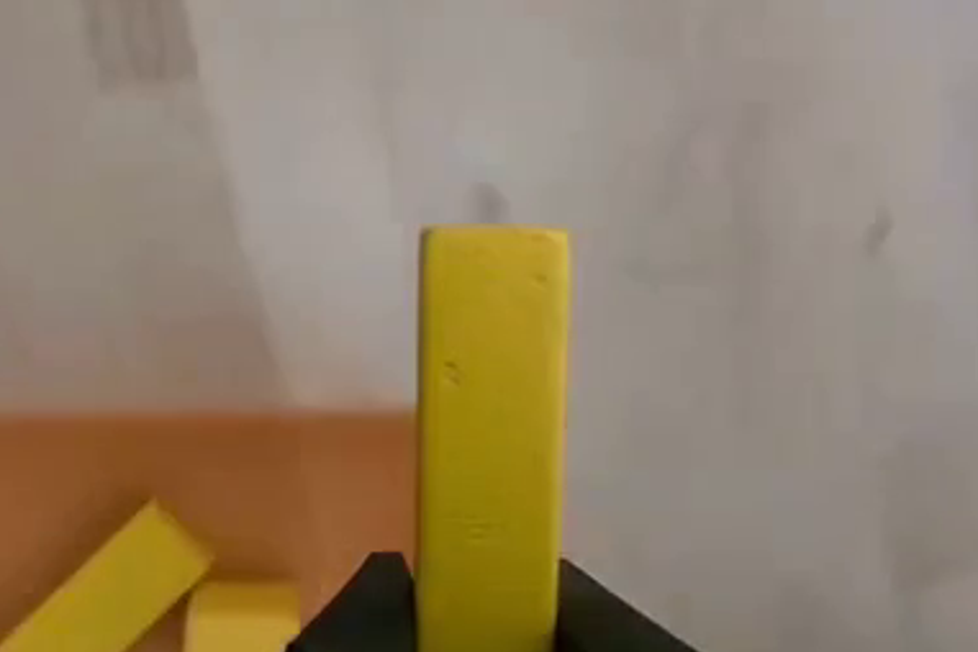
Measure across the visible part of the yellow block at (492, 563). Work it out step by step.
True span ≈ 1.4 cm
Endpoints: (417, 562), (558, 564)
Span in the image = √((558 − 417)² + (564 − 562)²) = 141 px
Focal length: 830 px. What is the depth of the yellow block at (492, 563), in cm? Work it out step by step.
Depth = focal length × true span / span in the image = 830 × 1.4 / 141 = 8.2 cm
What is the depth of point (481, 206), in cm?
25.5
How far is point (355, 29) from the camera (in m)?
0.241
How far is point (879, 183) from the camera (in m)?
0.275
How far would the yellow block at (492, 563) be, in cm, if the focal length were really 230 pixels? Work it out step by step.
Depth = focal length × true span / span in the image = 230 × 1.4 / 141 = 2.3 cm
